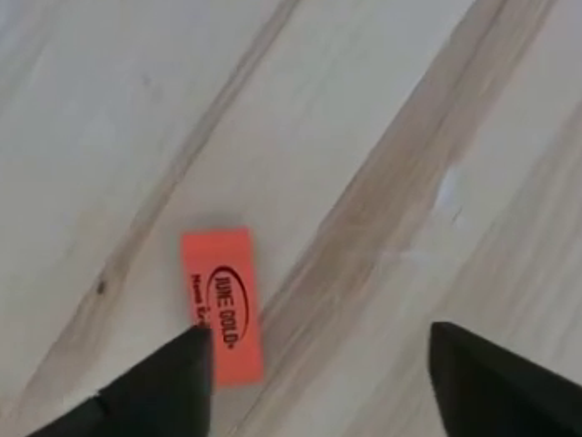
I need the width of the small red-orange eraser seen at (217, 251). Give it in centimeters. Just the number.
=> 2.0
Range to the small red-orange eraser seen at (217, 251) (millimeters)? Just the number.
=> 157
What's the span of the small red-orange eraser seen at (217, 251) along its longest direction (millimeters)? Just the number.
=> 47
